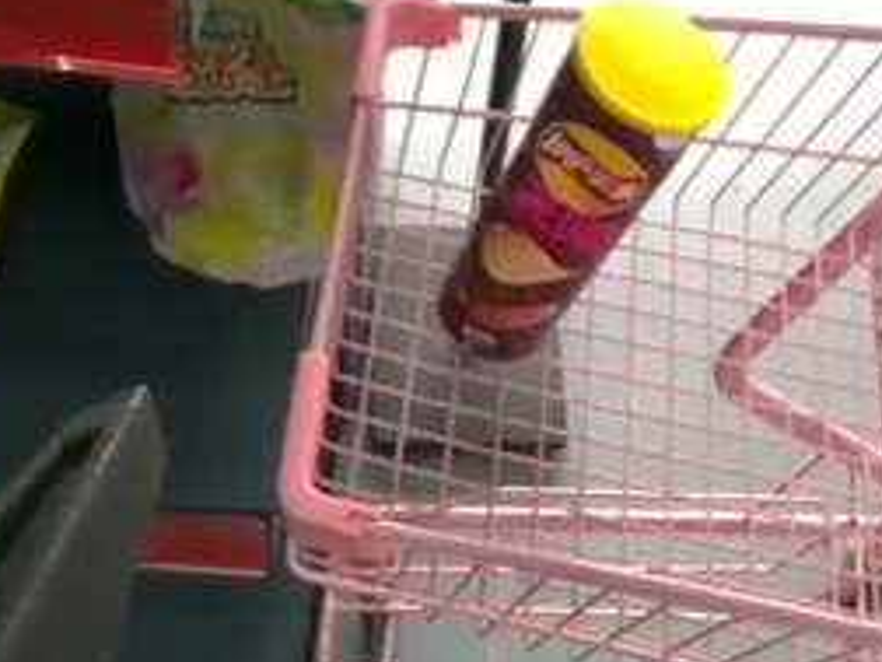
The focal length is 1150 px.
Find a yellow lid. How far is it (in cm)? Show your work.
Position in the image: (645, 54)
Edge pixels: (580, 31), (721, 101)
Apparent span = √((721 - 580)² + (101 - 31)²) = 157 px
True span ≈ 6.5 cm
Distance = focal length × true span / apparent span = 1150 × 6.5 / 157 = 47.6 cm
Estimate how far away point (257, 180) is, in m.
0.687
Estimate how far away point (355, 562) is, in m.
0.471
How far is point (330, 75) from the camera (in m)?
0.644
